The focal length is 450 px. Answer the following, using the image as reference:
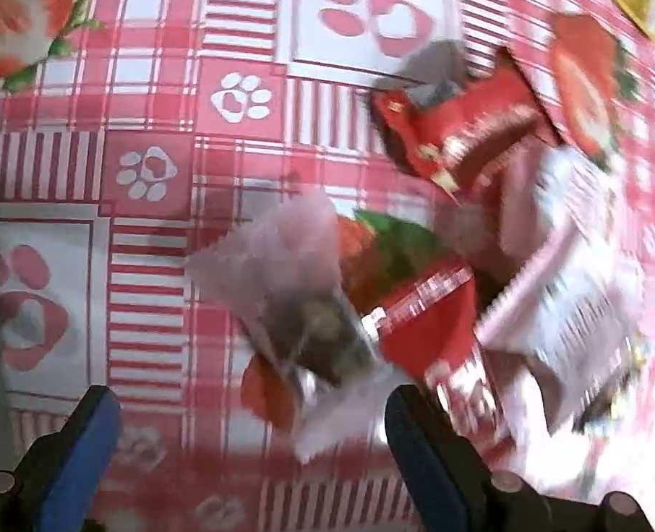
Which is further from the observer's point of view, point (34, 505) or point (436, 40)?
point (436, 40)

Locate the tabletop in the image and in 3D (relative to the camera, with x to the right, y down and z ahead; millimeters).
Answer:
(147,2), at (-55, -88, 118)

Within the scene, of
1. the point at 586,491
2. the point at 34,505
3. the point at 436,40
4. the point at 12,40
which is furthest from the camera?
the point at 586,491

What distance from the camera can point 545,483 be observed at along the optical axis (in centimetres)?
17.6

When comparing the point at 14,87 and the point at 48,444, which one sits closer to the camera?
the point at 48,444

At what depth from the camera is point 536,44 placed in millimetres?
161

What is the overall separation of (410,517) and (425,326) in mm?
87

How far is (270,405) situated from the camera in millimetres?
137

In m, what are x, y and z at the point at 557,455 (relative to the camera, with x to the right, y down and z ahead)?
(0.112, 0.086, 0.176)

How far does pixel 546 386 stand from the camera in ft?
0.444

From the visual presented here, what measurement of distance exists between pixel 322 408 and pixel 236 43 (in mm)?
116

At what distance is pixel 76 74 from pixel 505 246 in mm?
154

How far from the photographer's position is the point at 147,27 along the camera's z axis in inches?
4.69

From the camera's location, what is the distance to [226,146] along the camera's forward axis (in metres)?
0.129

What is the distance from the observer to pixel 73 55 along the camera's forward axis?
0.113 metres

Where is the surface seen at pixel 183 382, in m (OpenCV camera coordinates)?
(-0.044, 0.036, 0.129)

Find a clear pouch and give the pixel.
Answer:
(299, 306)

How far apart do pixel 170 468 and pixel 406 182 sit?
0.403 feet

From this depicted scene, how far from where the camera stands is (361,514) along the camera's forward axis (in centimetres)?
14.9
